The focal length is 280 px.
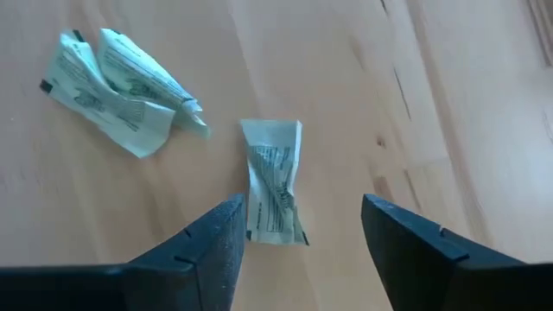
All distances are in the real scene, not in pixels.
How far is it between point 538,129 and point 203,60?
17.9 cm

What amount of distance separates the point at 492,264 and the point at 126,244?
0.448 feet

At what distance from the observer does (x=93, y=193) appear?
128 millimetres

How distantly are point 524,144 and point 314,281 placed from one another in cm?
13.3

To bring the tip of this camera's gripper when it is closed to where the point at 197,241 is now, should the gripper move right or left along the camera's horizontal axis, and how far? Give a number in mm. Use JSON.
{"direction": "left", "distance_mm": 30}

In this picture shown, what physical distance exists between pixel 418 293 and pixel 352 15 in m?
0.128

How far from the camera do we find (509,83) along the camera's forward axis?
148mm

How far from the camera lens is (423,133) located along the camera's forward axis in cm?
14.3

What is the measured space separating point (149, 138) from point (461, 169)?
0.155 meters

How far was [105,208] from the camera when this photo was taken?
128mm

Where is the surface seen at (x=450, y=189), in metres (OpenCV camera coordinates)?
(0.089, 0.017, 0.144)

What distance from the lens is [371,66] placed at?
0.141 metres

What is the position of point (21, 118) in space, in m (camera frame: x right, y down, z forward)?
(-0.117, -0.017, 0.126)

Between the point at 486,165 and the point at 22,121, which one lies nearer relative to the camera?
the point at 22,121

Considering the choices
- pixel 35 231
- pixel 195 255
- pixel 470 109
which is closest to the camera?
pixel 195 255

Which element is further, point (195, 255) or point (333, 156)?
point (333, 156)

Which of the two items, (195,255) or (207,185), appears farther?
(207,185)

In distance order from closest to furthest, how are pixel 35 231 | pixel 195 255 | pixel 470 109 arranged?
1. pixel 195 255
2. pixel 35 231
3. pixel 470 109

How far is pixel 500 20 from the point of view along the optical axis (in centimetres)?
14.8

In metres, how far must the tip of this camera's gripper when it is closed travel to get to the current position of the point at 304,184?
0.029

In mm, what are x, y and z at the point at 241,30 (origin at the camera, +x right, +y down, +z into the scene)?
(-18, -61, 136)

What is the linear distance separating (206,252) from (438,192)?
0.415 ft

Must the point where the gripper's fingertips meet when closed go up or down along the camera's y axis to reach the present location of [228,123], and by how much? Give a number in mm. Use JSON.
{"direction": "up", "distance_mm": 35}

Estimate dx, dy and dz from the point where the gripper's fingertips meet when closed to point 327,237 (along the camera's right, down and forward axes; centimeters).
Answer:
(1.3, 2.1, 2.8)

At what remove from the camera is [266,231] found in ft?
0.433

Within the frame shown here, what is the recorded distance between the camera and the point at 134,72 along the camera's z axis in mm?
121

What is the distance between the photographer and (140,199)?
13.0cm
